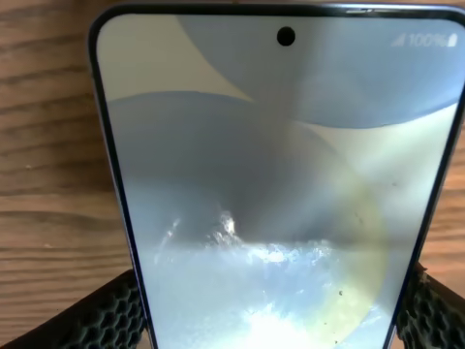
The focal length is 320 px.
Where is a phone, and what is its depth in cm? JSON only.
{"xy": [282, 107], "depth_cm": 6.4}
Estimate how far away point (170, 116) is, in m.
0.065
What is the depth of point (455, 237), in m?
0.126
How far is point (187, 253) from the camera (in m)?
0.080
